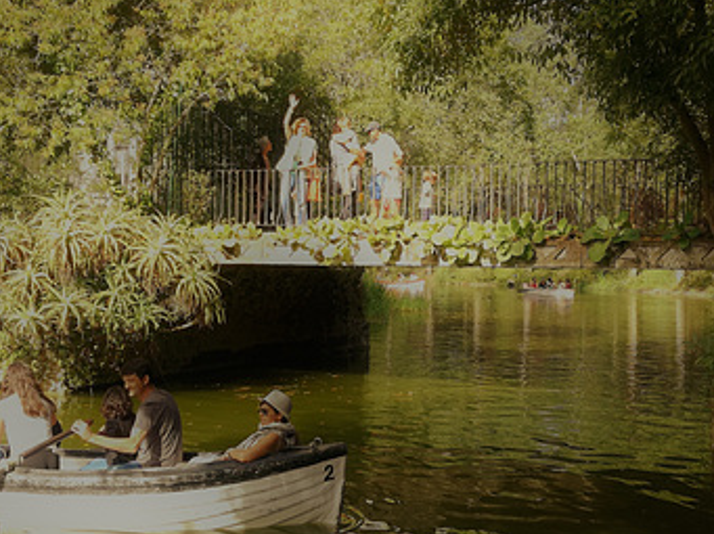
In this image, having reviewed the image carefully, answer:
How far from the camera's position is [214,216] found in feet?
68.0

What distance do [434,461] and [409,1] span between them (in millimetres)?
7574

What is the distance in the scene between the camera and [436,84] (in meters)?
17.4

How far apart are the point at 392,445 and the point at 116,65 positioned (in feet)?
34.9

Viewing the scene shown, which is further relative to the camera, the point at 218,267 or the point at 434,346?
the point at 434,346

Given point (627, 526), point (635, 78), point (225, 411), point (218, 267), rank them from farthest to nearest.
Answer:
point (218, 267)
point (225, 411)
point (635, 78)
point (627, 526)

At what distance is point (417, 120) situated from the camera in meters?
32.0

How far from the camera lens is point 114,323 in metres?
16.2

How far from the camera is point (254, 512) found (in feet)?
28.4

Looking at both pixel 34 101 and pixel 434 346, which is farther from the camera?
pixel 434 346

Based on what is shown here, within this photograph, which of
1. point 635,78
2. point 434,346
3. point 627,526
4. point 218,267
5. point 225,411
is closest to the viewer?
point 627,526

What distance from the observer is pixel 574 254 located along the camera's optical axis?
14.2 meters

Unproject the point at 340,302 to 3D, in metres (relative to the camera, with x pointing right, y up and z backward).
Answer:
(-0.43, -0.95, -25.61)

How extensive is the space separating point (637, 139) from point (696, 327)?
29.2 feet

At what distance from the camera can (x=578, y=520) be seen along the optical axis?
9.75m

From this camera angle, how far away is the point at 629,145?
26.3 m

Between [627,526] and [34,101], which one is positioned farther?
[34,101]

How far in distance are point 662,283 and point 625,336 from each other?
23716 mm

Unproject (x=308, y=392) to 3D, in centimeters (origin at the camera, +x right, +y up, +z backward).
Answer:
(-90, -238, -1817)

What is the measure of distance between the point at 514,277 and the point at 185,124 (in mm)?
31919

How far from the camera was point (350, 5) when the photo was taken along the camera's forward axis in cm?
2177

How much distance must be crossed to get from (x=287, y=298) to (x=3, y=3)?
9.79 m

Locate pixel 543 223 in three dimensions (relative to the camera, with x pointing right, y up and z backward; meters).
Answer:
(2.84, 0.67, -14.43)
